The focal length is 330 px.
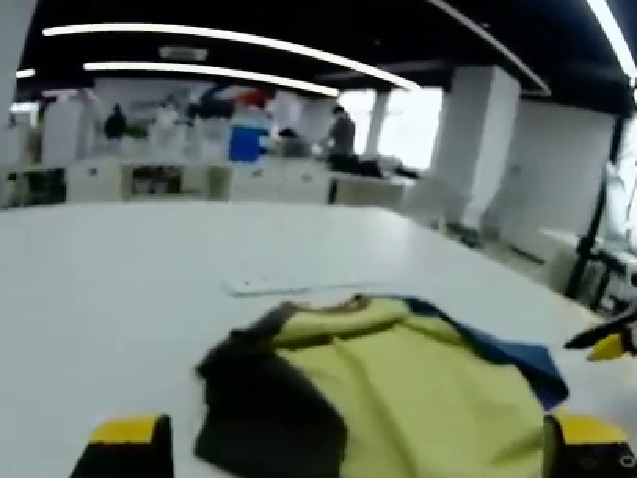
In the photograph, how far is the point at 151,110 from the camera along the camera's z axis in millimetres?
5258

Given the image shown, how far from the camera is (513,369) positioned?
0.330 m

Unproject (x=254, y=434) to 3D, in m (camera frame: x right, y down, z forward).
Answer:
(-0.051, 0.143, 0.214)

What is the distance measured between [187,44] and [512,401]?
6.011 metres

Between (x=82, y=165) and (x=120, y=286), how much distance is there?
1.920 meters

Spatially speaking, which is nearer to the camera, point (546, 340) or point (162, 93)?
point (546, 340)

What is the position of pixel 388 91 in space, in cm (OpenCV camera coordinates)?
(116.7, -266.0, 544.7)

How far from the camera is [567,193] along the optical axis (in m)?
3.426

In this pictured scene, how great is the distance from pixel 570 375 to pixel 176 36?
226.10 inches

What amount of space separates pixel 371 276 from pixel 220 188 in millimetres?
2119

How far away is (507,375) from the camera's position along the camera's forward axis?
31.9cm

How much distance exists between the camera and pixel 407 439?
0.203 metres

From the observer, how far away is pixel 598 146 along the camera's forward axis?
3.032m

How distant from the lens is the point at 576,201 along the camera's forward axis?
3.303 m

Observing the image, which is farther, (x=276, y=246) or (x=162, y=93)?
(x=162, y=93)

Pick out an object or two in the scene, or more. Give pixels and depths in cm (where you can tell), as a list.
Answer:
- white table [13, 334]
- thin pale strip [295, 284]: 51.7 cm
- dark sleeve [264, 420]: 22.7 cm

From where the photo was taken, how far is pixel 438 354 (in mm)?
364

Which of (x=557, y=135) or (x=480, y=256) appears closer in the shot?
(x=480, y=256)
